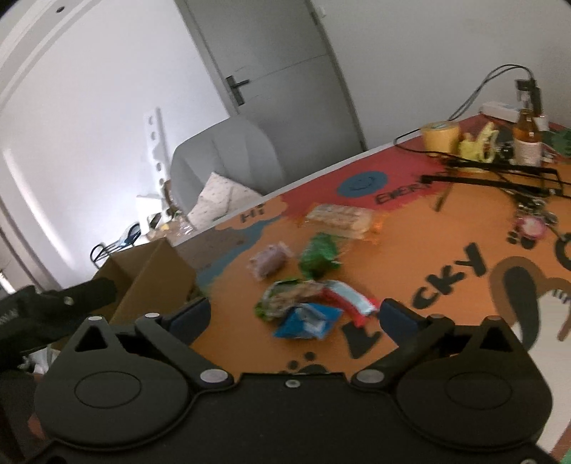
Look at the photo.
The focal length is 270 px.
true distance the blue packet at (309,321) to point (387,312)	14 cm
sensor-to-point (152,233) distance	174 cm
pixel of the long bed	not in this picture
